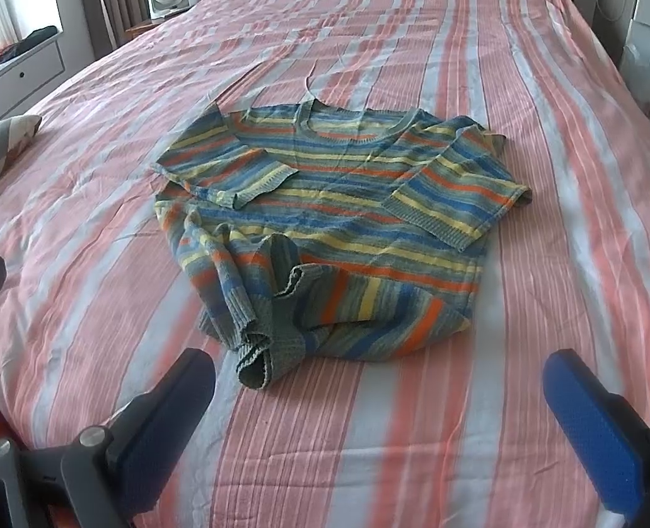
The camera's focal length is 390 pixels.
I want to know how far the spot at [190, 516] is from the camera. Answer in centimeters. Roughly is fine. 22 cm
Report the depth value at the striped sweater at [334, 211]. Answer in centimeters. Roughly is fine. 40 cm
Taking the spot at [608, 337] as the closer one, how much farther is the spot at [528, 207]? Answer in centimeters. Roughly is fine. 12 cm
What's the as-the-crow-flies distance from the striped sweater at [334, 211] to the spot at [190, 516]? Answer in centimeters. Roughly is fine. 32 cm
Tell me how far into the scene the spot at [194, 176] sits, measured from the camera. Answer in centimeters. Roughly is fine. 46 cm
